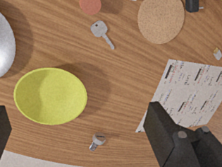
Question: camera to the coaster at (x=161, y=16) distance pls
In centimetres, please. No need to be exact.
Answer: I'd estimate 27 centimetres.

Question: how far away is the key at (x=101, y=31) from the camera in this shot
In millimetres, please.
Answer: It's 262 millimetres away.

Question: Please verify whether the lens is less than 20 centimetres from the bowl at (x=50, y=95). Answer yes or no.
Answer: no

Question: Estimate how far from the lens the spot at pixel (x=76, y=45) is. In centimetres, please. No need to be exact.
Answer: The spot at pixel (x=76, y=45) sits about 27 centimetres away.

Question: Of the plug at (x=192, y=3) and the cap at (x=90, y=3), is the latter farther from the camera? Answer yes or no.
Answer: no

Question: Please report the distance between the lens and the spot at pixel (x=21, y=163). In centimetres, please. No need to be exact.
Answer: The camera is 198 centimetres from the spot at pixel (x=21, y=163).

